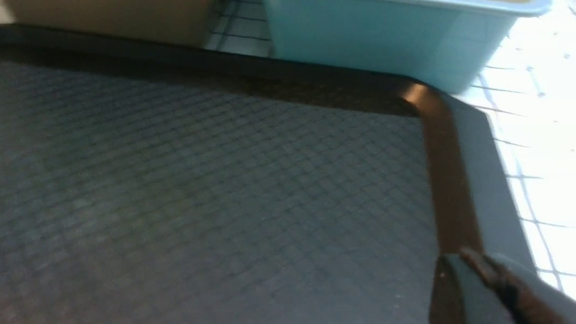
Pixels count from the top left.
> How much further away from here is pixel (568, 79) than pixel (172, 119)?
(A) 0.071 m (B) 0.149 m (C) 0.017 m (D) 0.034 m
A
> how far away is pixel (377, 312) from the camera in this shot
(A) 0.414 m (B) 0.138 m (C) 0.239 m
C
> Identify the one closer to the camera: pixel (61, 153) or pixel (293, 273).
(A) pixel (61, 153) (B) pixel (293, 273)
B
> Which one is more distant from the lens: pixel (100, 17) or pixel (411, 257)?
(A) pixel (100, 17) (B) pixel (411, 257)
A
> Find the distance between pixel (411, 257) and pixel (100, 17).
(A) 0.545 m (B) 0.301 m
B
